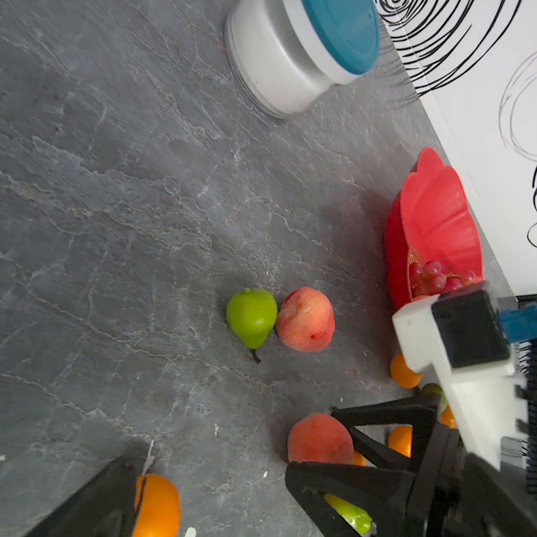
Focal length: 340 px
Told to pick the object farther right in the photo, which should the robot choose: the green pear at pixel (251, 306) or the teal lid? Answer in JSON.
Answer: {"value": "the teal lid"}
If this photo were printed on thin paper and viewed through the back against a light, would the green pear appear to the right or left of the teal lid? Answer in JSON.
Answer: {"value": "right"}
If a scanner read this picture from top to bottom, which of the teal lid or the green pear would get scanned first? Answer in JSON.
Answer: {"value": "the teal lid"}
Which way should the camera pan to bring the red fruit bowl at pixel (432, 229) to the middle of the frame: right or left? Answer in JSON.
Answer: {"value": "right"}
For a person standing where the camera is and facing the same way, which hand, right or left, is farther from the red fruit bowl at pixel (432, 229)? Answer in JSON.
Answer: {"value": "left"}
